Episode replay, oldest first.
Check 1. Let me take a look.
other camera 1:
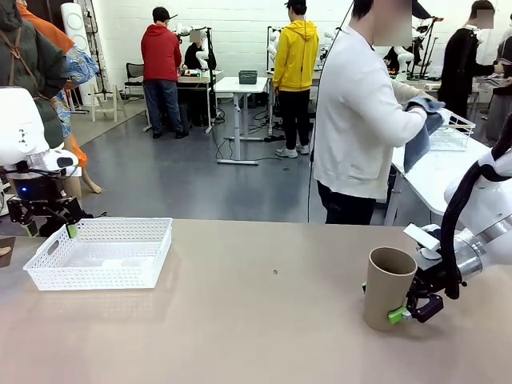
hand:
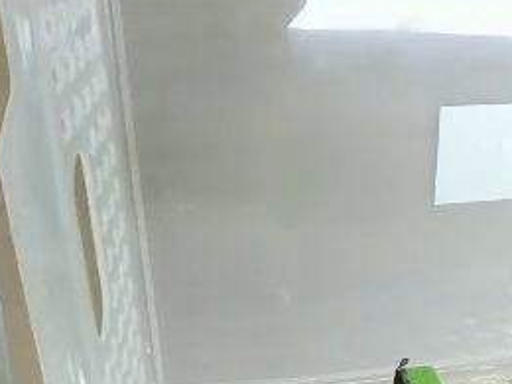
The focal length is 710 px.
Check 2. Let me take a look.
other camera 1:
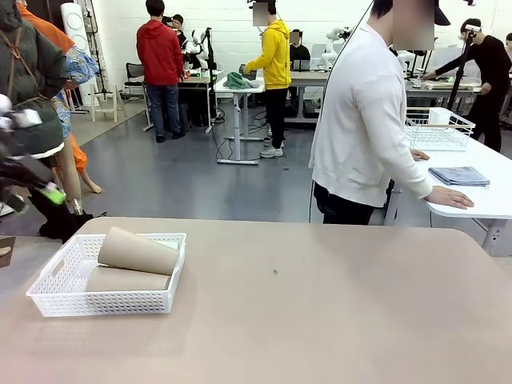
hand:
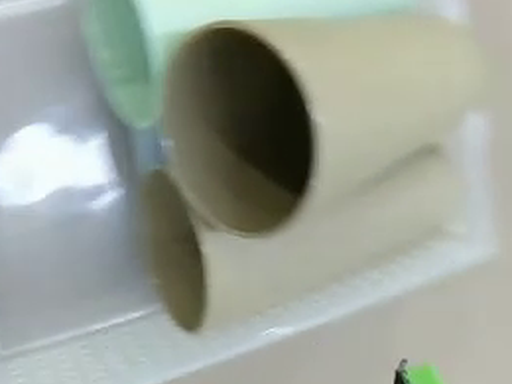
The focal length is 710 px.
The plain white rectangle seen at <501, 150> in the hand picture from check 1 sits 0.242 meters from the camera.
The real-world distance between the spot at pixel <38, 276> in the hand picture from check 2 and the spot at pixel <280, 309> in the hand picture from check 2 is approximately 0.133 meters.
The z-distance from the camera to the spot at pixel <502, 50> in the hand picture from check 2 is 0.488 meters.
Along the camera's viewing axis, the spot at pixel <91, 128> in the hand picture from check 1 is 0.191 meters out.
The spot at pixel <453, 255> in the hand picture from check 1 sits 0.256 meters from the camera.
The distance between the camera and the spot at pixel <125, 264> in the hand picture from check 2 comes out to 0.389 meters.
